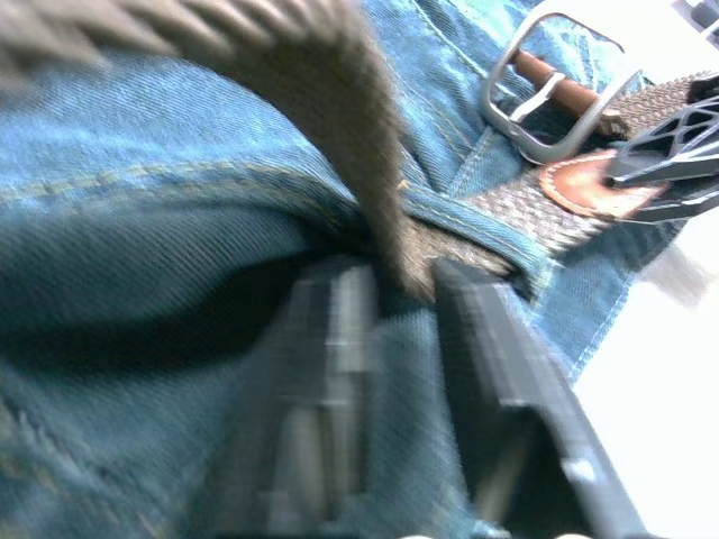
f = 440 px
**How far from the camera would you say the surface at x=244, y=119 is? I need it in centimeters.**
11.4 centimeters

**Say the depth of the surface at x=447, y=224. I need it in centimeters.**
10.8 centimeters

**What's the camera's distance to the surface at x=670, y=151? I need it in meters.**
0.141 meters

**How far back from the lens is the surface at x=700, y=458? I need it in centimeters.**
15.4 centimeters

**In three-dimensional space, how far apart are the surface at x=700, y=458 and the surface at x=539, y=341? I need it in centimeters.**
13.8 centimeters

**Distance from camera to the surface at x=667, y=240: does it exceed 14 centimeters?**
yes

